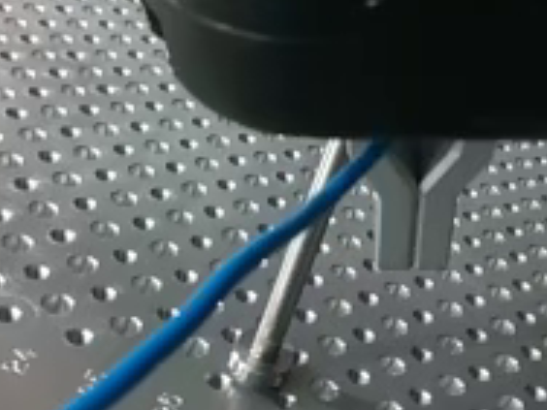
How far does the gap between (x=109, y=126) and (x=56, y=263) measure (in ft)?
0.292

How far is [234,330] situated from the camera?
269mm

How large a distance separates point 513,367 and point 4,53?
0.236 m

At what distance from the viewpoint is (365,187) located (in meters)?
0.363

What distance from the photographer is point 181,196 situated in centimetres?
31.9

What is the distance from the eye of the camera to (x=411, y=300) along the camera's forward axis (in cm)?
30.5

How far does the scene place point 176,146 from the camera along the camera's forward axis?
348 mm

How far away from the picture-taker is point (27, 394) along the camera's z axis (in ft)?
0.748

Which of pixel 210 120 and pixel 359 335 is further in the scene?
pixel 210 120

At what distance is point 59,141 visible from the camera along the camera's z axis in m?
0.327

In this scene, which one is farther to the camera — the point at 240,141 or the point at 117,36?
the point at 117,36

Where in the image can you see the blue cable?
(158, 350)

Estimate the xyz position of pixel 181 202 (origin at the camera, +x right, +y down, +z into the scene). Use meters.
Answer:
(-0.032, -0.001, 0.317)

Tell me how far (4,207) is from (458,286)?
0.159 meters

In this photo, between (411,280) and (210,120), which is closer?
(411,280)

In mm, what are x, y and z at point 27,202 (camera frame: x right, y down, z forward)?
(-79, -1, 293)

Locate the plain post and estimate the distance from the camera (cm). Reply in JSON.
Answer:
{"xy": [292, 292], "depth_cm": 24.0}

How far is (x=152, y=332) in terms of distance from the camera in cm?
25.8

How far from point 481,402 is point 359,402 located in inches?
1.67
